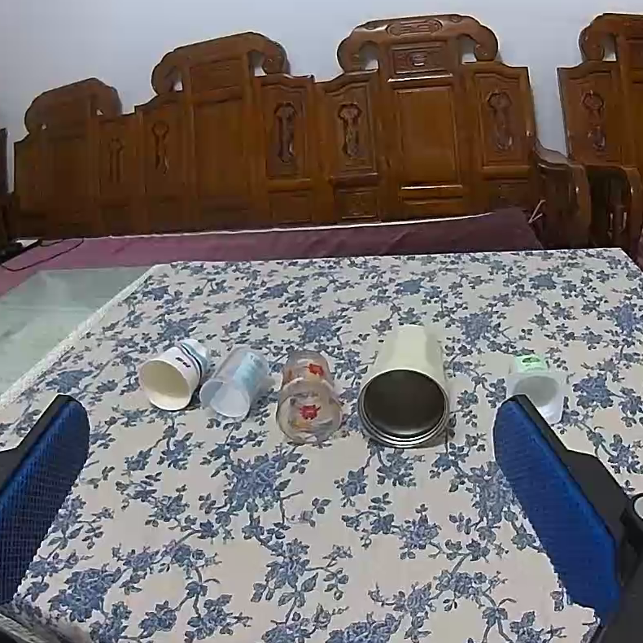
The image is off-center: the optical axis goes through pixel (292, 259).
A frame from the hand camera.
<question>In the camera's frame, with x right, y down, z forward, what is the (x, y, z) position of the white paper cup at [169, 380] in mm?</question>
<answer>(-146, 141, 579)</answer>
